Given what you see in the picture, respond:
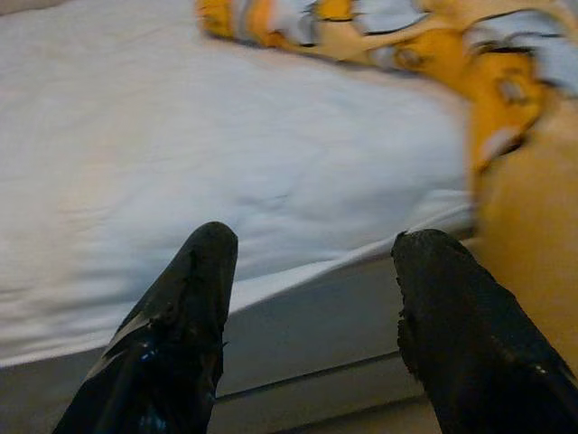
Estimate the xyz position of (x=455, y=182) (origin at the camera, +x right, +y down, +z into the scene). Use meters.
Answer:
(0.175, -0.033, 0.380)

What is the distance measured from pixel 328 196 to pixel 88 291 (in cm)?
27.5

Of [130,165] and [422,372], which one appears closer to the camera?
[422,372]

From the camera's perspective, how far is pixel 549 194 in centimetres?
33.5

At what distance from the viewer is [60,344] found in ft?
1.281

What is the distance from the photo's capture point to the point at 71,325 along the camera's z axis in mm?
389

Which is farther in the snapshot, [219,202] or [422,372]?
[219,202]

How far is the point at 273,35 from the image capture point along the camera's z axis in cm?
57.5

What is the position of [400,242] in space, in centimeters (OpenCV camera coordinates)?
(3.1, 0.8, 10.1)

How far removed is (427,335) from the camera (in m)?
0.081

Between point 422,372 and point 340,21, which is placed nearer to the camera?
point 422,372

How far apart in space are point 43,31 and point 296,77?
0.880 meters

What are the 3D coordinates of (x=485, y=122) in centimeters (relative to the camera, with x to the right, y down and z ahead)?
(19.6, -9.1, 36.1)

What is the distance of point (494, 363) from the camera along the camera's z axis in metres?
0.060

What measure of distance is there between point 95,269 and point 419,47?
1.477 ft

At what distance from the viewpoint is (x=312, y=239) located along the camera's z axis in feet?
1.264

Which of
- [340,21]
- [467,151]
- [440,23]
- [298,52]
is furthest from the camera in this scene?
[298,52]

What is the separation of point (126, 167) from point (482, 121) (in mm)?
410

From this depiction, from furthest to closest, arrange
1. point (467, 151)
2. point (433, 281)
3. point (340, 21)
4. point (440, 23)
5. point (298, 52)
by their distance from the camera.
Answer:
point (298, 52)
point (340, 21)
point (440, 23)
point (467, 151)
point (433, 281)

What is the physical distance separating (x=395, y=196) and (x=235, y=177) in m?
0.177

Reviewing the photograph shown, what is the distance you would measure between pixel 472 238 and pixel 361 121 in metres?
0.180

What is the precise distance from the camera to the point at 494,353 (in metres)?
0.060

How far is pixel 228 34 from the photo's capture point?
0.645 m
